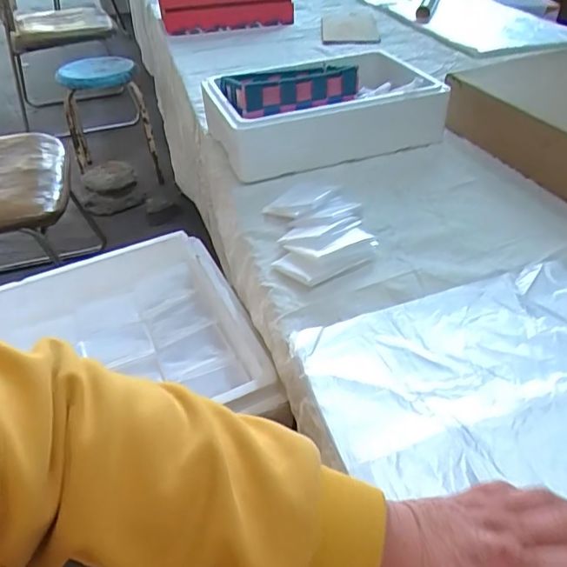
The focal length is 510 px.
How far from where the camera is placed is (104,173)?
1641 millimetres

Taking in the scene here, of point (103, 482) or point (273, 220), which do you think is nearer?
point (103, 482)

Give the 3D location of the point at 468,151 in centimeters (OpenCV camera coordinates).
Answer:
(27.2, -19.4, 74.7)

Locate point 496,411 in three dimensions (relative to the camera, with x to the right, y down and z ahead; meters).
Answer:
(0.171, 0.103, 0.409)

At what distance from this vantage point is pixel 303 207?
604 millimetres

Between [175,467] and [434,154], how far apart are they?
0.607 metres

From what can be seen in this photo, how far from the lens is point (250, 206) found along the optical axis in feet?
2.163

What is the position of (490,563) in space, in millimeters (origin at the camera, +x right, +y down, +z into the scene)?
(111, 150, 273)

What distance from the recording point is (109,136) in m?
2.086

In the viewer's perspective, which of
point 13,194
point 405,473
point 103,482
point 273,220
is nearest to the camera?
point 103,482

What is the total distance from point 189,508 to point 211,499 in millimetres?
12

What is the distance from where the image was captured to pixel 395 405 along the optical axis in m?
0.420

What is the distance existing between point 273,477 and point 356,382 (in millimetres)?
170

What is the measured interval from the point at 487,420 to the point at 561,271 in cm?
21.0

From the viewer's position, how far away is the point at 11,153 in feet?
3.878

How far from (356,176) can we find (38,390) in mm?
519

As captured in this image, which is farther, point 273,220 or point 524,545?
point 273,220

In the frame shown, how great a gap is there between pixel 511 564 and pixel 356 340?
229 mm

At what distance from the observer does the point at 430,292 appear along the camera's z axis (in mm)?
512

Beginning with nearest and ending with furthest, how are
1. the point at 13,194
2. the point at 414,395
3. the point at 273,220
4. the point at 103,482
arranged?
the point at 103,482 → the point at 414,395 → the point at 273,220 → the point at 13,194

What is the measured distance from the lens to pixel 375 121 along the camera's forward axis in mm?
698

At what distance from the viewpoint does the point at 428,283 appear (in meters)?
0.522

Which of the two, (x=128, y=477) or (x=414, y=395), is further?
(x=414, y=395)
